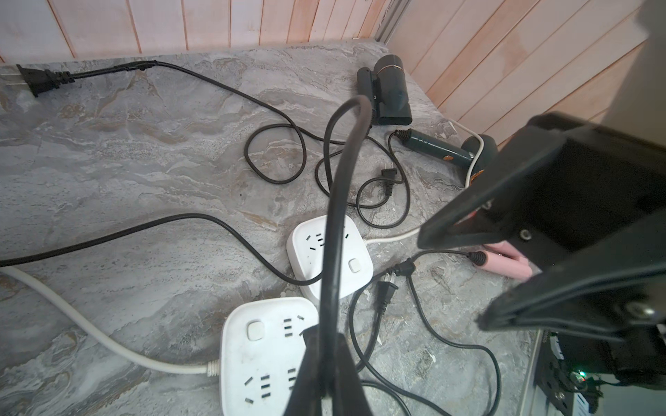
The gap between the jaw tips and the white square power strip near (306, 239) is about 19cm.
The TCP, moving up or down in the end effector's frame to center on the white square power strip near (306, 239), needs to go 6cm down.
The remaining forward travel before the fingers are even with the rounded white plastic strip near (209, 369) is 6cm.
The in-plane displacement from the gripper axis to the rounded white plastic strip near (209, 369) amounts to 10cm to the left and 12cm down.
